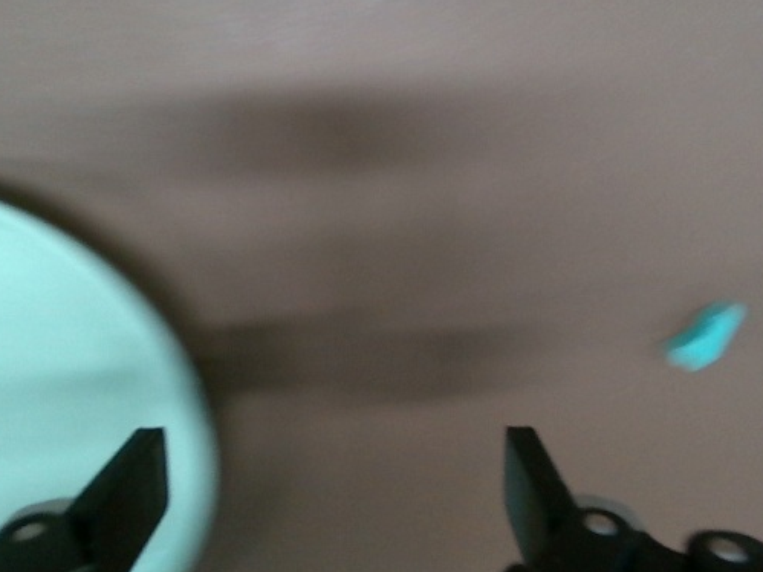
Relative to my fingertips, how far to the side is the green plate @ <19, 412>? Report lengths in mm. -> left: 118 millimetres
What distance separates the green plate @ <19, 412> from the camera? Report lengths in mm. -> 212 millimetres
